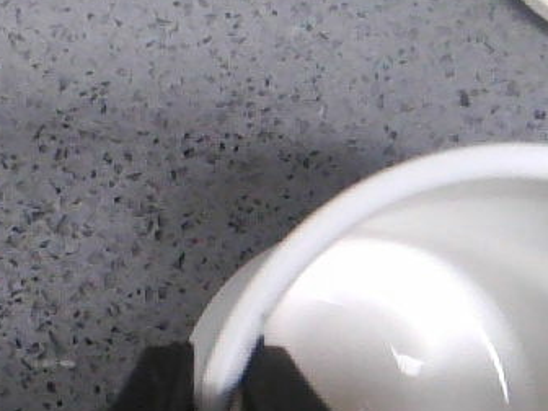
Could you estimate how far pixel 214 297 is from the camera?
189 mm

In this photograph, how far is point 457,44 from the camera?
212mm

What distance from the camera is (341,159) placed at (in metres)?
0.202

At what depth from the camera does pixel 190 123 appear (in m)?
0.197

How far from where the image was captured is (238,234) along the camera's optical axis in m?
0.194

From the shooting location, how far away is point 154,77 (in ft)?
0.647

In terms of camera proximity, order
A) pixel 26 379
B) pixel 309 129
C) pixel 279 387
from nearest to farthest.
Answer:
pixel 279 387 < pixel 26 379 < pixel 309 129

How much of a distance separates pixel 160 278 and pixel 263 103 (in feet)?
0.166

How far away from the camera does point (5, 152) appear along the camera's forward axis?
0.615 feet

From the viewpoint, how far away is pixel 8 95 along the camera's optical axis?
190 millimetres

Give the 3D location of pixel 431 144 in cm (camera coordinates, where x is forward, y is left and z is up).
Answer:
(20.7, -4.0, 1.5)

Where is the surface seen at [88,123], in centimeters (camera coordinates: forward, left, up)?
(19.2, 4.5, 2.0)

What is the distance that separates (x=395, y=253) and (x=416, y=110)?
0.167 ft

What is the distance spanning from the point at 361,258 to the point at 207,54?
6.7 centimetres

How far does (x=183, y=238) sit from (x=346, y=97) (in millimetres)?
55

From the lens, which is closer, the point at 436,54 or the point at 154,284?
the point at 154,284

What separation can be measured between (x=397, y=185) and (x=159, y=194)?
0.091 m

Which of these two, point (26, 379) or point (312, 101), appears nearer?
point (26, 379)

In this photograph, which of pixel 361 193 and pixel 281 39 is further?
pixel 281 39

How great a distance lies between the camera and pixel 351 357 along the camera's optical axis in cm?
17.3

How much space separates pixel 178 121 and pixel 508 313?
8.8 cm

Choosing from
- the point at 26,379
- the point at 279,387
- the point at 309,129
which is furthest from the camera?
the point at 309,129

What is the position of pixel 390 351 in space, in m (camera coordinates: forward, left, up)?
(0.174, -0.025, -0.031)
